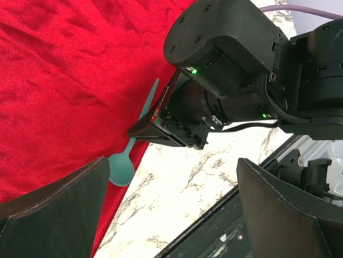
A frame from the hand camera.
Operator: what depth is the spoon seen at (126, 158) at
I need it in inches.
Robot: Approximately 14.4 in
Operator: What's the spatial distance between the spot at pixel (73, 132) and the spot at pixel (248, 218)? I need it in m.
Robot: Approximately 0.275 m
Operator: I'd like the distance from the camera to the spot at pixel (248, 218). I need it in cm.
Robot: Approximately 12.1 cm
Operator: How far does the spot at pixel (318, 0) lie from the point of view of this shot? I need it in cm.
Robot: Approximately 65.4 cm
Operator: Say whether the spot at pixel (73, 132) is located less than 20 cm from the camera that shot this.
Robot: Nope
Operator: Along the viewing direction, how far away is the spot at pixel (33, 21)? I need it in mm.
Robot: Approximately 321 mm
